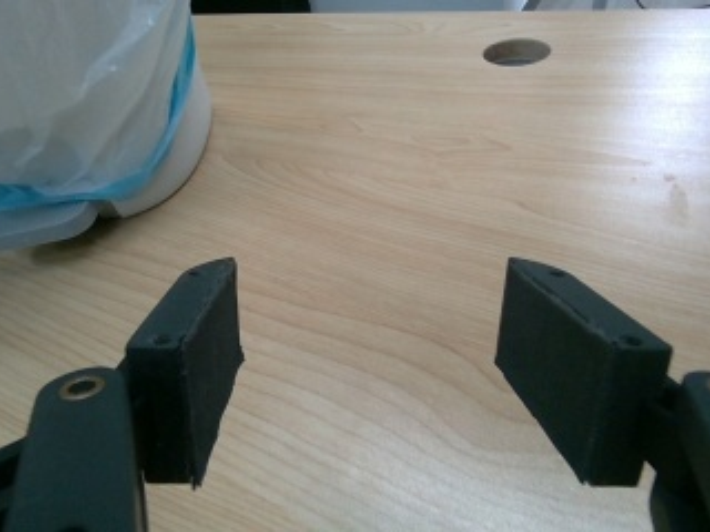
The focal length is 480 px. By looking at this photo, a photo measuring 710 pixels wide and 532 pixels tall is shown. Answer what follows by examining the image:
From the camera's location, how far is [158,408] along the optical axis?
70mm

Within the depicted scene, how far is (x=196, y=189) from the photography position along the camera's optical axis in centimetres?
31.3

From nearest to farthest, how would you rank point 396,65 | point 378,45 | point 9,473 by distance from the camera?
point 9,473 → point 396,65 → point 378,45

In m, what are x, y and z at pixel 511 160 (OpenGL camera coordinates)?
(0.090, 0.061, -0.285)

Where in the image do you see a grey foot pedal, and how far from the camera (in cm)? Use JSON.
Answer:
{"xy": [34, 222], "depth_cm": 25.8}

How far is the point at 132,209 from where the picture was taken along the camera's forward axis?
0.29 metres

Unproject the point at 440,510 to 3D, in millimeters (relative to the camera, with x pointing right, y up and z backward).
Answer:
(28, -81, -160)

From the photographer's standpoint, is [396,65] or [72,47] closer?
[72,47]

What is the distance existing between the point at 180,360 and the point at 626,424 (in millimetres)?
67

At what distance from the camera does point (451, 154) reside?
11.76 inches

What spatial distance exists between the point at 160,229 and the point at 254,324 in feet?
0.35

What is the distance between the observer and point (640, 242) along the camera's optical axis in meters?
0.23

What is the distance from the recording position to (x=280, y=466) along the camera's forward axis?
0.579 feet

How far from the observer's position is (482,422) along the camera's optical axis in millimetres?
179

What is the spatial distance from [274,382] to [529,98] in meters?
0.26

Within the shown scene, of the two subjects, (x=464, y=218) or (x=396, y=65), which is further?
(x=396, y=65)

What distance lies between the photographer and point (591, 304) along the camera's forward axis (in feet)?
0.27

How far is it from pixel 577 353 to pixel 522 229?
17.5cm
